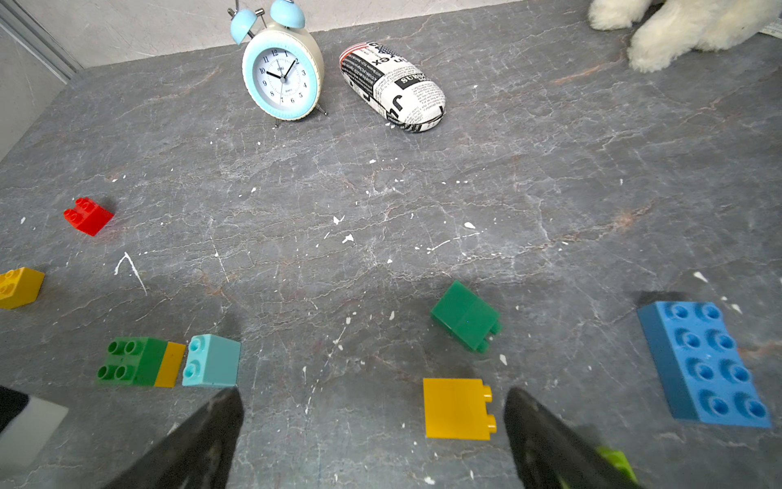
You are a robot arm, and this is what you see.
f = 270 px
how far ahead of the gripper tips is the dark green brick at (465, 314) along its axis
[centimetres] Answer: 9.4 centimetres
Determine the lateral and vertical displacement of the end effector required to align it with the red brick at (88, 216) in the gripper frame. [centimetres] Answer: left 32.8 centimetres, down 2.4 centimetres
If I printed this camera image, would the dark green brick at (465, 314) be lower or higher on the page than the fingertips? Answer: higher
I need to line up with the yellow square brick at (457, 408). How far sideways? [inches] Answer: right 2.0 inches
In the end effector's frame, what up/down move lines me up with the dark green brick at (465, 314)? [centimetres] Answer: down 4.3 centimetres
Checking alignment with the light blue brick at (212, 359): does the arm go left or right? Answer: left
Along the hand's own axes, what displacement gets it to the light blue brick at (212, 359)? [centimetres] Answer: left 12.0 centimetres, down 7.0 centimetres, forward 8.0 centimetres
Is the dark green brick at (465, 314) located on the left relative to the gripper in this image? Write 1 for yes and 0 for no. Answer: 0
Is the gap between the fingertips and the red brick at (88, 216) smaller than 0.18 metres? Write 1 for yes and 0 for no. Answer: 0
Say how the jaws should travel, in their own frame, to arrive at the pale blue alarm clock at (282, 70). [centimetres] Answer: left 10.5 centimetres, up 11.3 centimetres, forward 28.1 centimetres
